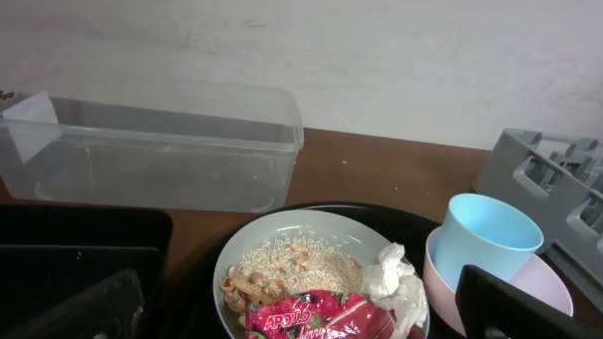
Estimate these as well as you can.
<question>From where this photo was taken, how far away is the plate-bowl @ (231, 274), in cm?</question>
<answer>Approximately 29.0 centimeters.</answer>
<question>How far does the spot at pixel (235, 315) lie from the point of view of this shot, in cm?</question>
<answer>Approximately 25.9 centimeters.</answer>
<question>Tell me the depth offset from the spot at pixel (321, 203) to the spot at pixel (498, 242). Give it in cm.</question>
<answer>Approximately -8.0 centimeters.</answer>
